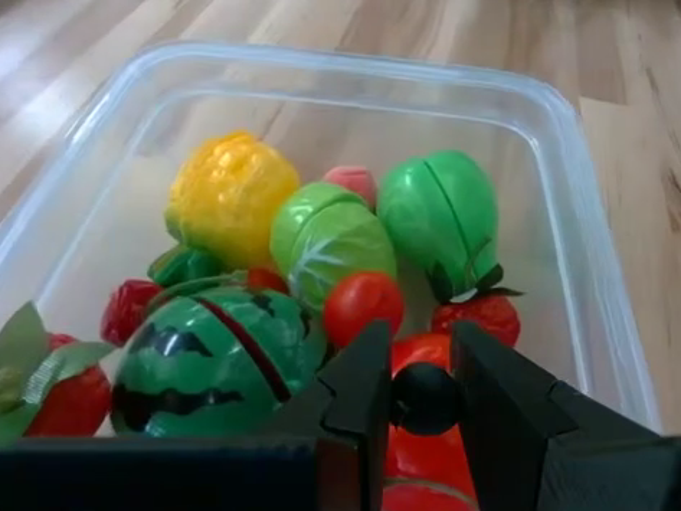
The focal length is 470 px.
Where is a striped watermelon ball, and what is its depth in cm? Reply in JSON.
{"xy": [218, 362], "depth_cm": 10.9}
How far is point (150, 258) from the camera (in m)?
0.20
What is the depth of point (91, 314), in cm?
18.3
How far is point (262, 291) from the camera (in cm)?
12.9
